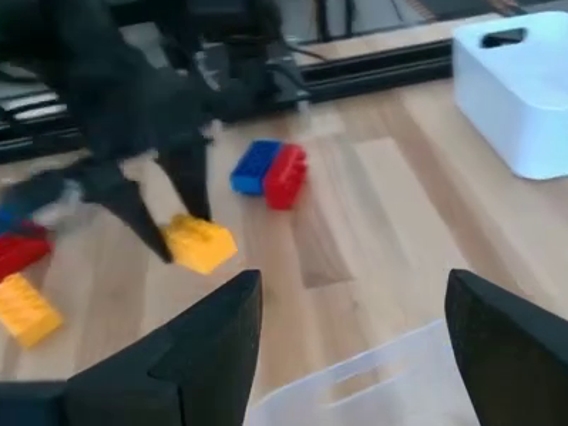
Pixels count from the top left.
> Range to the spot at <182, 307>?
37.0 cm
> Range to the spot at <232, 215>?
44.5 cm
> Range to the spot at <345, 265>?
37.6 cm
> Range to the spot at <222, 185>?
48.2 cm
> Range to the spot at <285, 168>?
43.8 cm
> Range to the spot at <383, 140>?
50.2 cm
